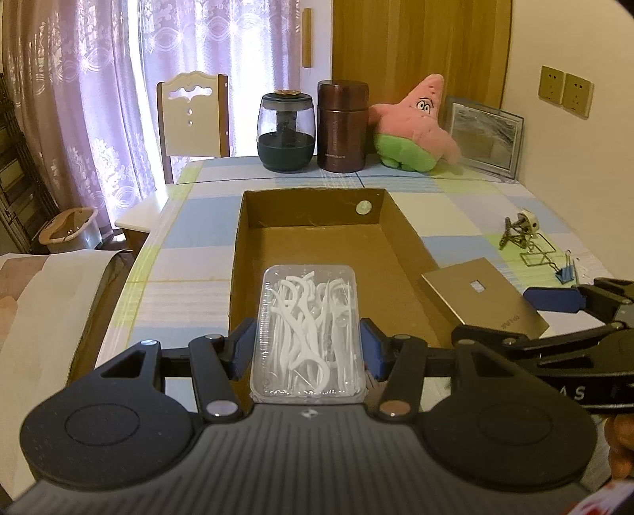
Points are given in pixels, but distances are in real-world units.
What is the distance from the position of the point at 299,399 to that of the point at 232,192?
1.549 feet

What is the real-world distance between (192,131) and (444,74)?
1014 millimetres

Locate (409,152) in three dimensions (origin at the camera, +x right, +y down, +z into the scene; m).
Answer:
(0.213, -0.209, 0.579)

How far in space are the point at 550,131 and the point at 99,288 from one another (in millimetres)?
1271

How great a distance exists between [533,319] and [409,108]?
0.54m

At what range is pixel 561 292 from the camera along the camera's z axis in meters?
0.16

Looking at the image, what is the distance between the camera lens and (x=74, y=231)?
1365 millimetres

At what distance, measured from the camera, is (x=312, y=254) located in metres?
0.40

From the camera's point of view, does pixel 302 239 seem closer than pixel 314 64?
Yes

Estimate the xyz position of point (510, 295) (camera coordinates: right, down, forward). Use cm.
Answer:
(15.5, 3.5, 18.8)

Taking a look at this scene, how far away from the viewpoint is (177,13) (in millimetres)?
974

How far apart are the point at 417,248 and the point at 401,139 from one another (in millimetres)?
334

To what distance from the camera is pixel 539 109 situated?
1.646 ft

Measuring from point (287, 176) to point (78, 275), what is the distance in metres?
0.72

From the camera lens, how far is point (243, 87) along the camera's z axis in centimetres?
128.4

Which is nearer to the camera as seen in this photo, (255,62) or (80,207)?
(255,62)

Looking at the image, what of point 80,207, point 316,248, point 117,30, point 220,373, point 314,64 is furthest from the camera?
point 80,207

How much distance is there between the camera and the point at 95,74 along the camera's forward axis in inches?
40.69

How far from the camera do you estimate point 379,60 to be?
1.835 feet

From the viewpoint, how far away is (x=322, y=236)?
16.99 inches

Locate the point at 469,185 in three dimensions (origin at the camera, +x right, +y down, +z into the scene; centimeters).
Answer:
(36.2, -14.6, 58.8)

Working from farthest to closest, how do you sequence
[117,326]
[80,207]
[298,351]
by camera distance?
[80,207]
[117,326]
[298,351]

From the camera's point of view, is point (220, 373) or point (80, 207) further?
point (80, 207)
